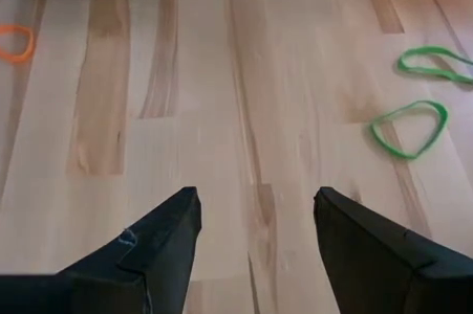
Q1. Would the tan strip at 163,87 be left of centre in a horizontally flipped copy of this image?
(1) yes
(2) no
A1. 2

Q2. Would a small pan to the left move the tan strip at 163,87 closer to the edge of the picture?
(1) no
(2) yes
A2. 1

